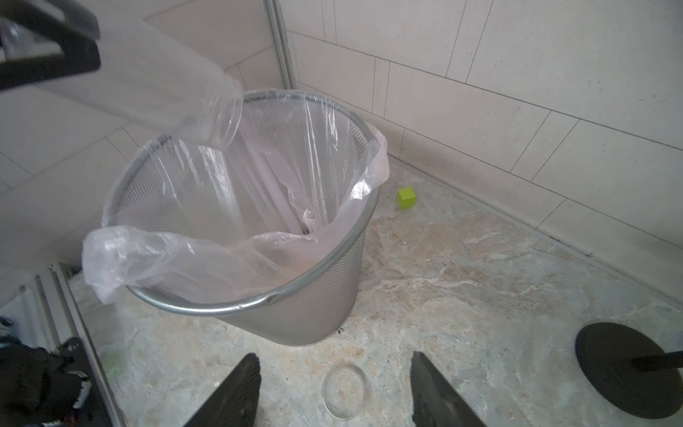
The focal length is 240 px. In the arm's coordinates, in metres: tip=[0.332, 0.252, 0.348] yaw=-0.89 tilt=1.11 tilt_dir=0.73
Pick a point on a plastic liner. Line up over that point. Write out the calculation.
Plastic liner: pixel (231, 218)
Where the gripper would land: (353, 405)
Offset right in the picture ≈ -0.157 m
Offset up in the picture ≈ 0.192 m
Picture right, in the arm's axes = (cos(yaw), sin(yaw)) = (cos(-0.89), sin(-0.89)) = (0.629, -0.777)
Picture up, in the arm's axes = (-sin(yaw), cos(yaw)) = (0.777, 0.629)
Move = offset right × picture right + offset up × picture up = -0.157 × (0.629, -0.777) + 0.192 × (0.777, 0.629) = (0.050, 0.243) m
Goal = tip + move = (0.332, 0.252) + (0.050, 0.243) = (0.382, 0.495) m
Length of the move = √(0.050² + 0.243²) = 0.248 m
Lined up to begin with (within 0.02 m)? 0.248 ≥ 0.02, so no
